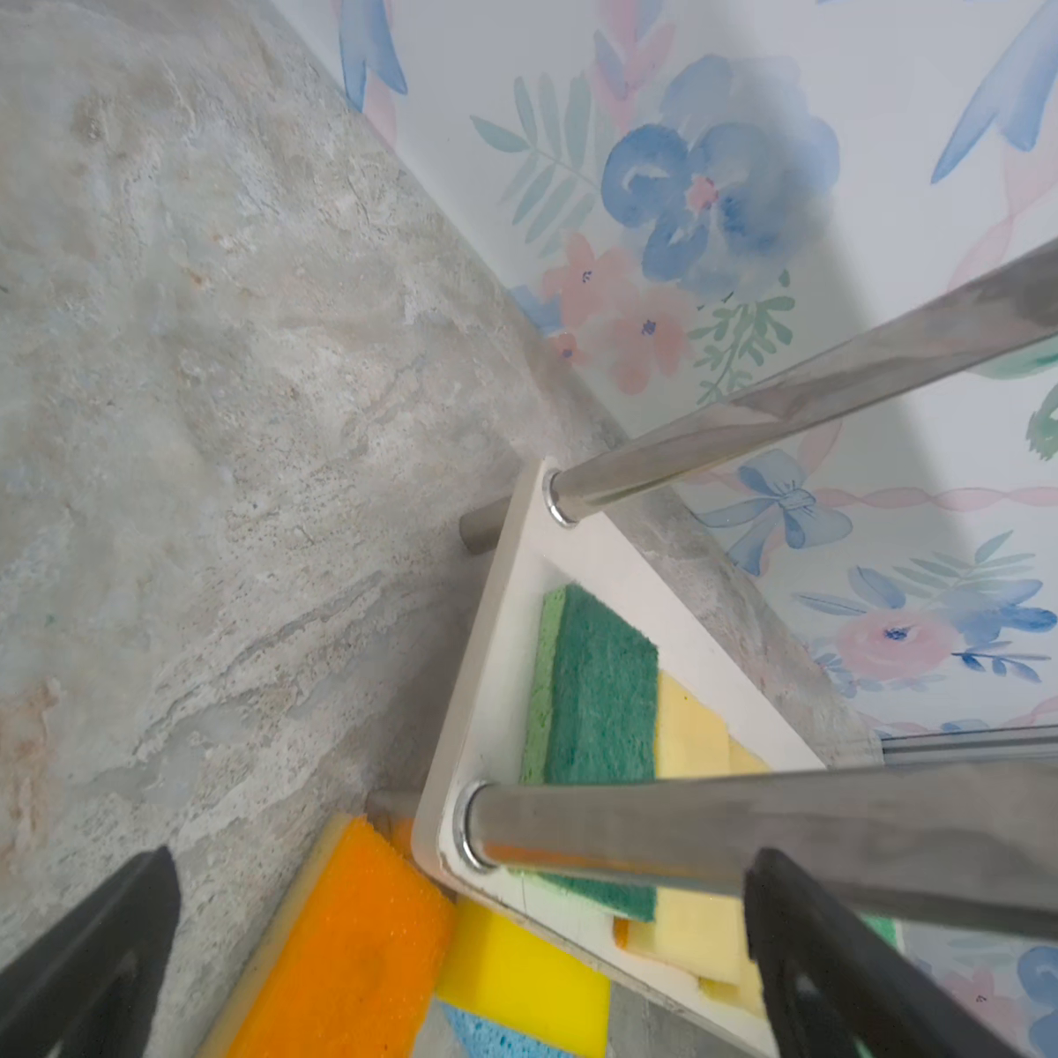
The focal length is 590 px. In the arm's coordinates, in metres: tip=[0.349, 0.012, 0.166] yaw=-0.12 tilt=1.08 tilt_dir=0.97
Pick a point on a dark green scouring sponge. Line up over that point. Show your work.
Dark green scouring sponge: at (599, 663)
Spot straight below the gripper: (143, 862)
Gap right in the image ≈ 0.149 m
Gap up in the image ≈ 0.071 m
Image right, in the arm's axes = (cos(yaw), sin(yaw)) = (cos(-0.12), sin(-0.12)) = (0.993, -0.120)
Image up, in the arm's axes = (-sin(yaw), cos(yaw)) = (0.120, 0.993)
Move = gap right × image right + gap up × image up = 0.149 × (0.993, -0.120) + 0.071 × (0.120, 0.993) = (0.156, 0.053) m
Target = tip + move = (0.349, 0.012) + (0.156, 0.053) = (0.505, 0.065) m
Length of the move = √(0.156² + 0.053²) = 0.165 m
Lined up to begin with (within 0.02 m)? 0.165 ≥ 0.02, so no
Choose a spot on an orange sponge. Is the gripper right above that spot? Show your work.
Orange sponge: at (340, 975)
Spot straight below the gripper: (143, 862)
Gap right in the image ≈ 0.071 m
Gap up in the image ≈ -0.036 m
Image right, in the arm's axes = (cos(yaw), sin(yaw)) = (cos(-0.12), sin(-0.12)) = (0.993, -0.120)
Image up, in the arm's axes = (-sin(yaw), cos(yaw)) = (0.120, 0.993)
Move = gap right × image right + gap up × image up = 0.071 × (0.993, -0.120) + (-0.036) × (0.120, 0.993) = (0.066, -0.044) m
Target = tip + move = (0.349, 0.012) + (0.066, -0.044) = (0.415, -0.032) m
Length of the move = √(0.066² + (-0.044)²) = 0.079 m
Lined up (within 0.02 m)? 0.079 ≥ 0.02, so no
